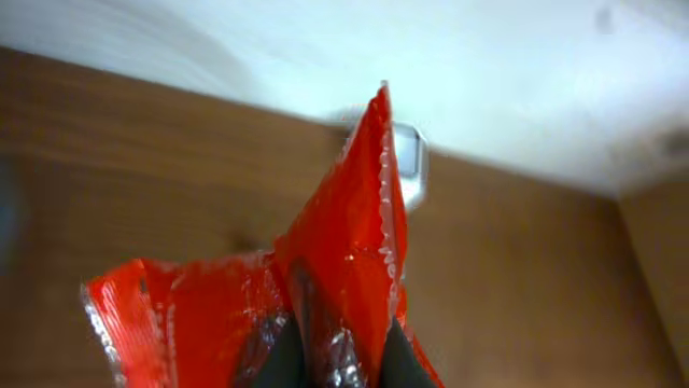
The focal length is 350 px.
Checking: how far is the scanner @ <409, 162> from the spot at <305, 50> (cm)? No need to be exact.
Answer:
Looks like 23 centimetres.
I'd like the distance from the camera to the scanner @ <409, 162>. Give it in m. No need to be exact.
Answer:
The camera is 0.56 metres from the scanner @ <409, 162>.
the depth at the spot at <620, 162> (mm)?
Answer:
I'd estimate 755 millimetres.
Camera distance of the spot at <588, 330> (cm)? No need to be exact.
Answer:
Somewhere near 68 centimetres.
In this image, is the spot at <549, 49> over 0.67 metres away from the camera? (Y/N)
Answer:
N
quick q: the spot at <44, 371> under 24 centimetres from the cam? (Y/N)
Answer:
N
